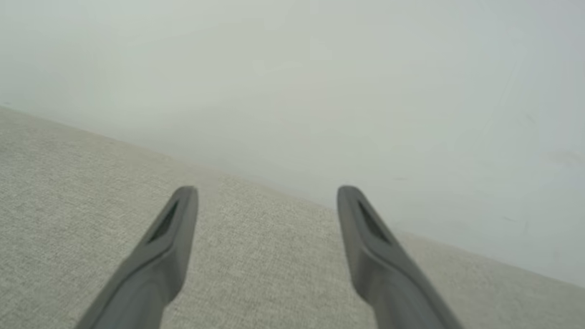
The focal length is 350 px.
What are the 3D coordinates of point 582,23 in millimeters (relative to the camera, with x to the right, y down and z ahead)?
(306, -150, 387)

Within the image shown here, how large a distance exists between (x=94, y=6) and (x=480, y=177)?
2.011ft

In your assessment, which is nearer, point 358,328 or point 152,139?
point 358,328

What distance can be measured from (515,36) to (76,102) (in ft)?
2.17

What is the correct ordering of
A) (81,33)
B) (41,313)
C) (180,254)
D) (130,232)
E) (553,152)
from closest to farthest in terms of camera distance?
(180,254) → (41,313) → (130,232) → (553,152) → (81,33)

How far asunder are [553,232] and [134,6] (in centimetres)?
65.6

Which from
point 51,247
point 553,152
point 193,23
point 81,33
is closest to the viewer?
point 51,247

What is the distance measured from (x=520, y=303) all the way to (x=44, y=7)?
29.25 inches

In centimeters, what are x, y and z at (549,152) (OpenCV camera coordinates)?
(30.4, -1.4, 43.3)

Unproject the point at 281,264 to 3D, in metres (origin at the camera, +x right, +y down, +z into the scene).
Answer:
(-0.008, 0.063, 0.219)

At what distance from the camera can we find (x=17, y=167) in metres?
0.25

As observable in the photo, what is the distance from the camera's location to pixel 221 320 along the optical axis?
0.547ft

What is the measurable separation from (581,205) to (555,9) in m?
0.23

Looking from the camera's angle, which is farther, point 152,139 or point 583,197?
point 152,139

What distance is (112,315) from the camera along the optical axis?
2.55 inches

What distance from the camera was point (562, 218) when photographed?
0.45 metres

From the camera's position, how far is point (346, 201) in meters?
0.10

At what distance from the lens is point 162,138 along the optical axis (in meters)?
0.57

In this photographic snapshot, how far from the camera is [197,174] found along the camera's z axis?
324 mm

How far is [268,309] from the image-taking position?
7.13 inches

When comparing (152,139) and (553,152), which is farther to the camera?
(152,139)

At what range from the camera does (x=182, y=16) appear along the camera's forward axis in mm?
493

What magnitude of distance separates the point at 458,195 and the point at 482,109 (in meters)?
0.12
